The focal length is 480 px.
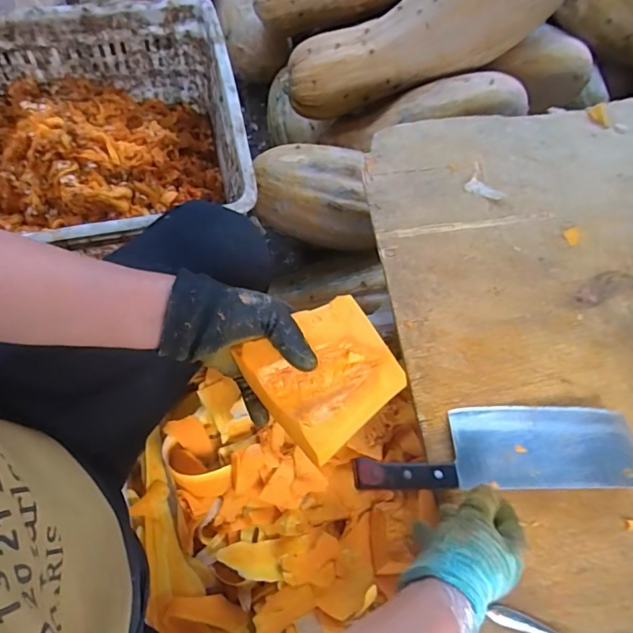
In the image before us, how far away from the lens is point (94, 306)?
0.322 m

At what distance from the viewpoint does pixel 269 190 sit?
2.261ft

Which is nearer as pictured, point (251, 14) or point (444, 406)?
point (444, 406)

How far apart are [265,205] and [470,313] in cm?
33.1

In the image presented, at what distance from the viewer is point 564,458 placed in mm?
476

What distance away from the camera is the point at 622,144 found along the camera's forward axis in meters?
0.622

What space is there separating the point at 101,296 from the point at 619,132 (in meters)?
0.625

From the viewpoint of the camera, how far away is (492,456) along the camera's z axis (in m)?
0.474

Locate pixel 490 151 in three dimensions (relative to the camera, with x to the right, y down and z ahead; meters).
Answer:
(0.201, -0.191, 0.601)

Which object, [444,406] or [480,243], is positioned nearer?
[444,406]

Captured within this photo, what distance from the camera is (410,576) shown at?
34.3 centimetres

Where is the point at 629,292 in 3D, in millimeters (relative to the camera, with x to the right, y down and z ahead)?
(339, -23, 563)

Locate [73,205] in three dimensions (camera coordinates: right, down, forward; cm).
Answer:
(-36.6, -16.6, 69.4)

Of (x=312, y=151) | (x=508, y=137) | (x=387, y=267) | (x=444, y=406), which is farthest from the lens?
(x=312, y=151)

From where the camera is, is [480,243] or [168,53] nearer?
[480,243]

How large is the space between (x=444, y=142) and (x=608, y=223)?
20.5 centimetres

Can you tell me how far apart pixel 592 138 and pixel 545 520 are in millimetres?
446

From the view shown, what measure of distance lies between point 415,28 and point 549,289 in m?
0.390

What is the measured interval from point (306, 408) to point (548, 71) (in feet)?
2.123

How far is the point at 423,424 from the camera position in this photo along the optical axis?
19.27 inches

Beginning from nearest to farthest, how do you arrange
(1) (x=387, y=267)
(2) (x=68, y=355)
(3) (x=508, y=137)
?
1. (2) (x=68, y=355)
2. (1) (x=387, y=267)
3. (3) (x=508, y=137)

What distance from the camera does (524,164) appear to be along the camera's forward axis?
0.604 metres

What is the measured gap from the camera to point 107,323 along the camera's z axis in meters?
0.334
